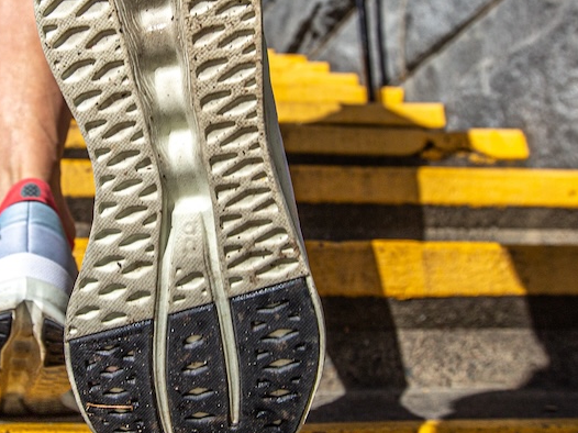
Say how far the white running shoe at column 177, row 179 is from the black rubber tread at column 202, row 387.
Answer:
10.0 cm
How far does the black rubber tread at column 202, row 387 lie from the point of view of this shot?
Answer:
38.5 cm
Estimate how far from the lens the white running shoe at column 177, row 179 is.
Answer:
40.8 cm
